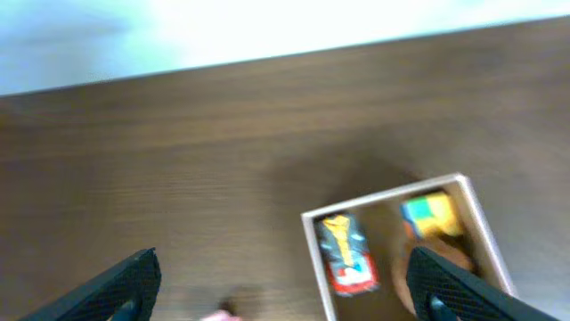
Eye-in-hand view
### Test item: indicate whether the container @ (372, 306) is located left or right of the gripper.
Right.

### Let me know the depth of the container.
397 mm.

### How far above or below the gripper's pointing line is the container in the wrist camera image?
283 mm down.

